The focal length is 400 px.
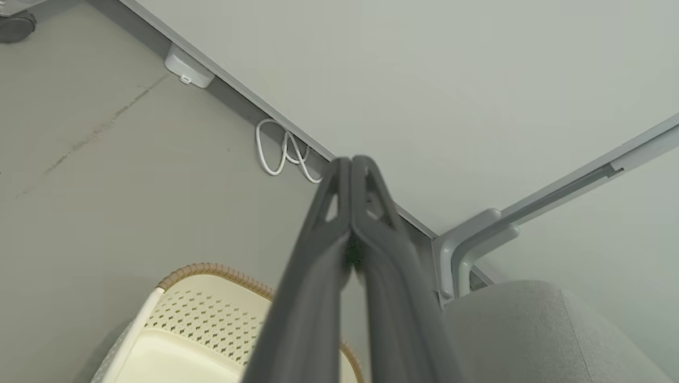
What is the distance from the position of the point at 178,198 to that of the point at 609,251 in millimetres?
997

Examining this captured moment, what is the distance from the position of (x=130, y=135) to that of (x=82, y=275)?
0.237m

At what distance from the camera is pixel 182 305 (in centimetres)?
49.6

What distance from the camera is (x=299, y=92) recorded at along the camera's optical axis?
2.552 feet

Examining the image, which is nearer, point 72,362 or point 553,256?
point 72,362

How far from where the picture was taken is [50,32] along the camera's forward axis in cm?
63.5

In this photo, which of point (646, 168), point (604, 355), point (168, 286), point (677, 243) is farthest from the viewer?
point (677, 243)

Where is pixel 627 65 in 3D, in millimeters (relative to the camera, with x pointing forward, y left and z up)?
(649, -518, 223)

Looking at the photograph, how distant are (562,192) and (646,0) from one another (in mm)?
435

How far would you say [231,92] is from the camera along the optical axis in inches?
34.28

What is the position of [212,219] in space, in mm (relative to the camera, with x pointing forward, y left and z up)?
(682, 210, -45)

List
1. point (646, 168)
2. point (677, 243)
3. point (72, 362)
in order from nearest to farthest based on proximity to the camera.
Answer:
point (72, 362)
point (646, 168)
point (677, 243)

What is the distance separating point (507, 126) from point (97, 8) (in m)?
0.830

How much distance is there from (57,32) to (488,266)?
1.090m

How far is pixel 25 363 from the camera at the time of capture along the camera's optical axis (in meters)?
0.439

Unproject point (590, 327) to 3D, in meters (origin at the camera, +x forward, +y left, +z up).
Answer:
(0.618, -0.392, -0.213)

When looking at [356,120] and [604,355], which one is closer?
[604,355]

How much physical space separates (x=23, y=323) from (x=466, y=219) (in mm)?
833

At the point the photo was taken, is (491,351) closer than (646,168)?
Yes

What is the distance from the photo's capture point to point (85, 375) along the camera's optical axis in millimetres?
470

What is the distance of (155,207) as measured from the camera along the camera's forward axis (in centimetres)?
62.5

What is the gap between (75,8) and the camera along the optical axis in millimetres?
691

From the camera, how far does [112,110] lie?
0.650 m
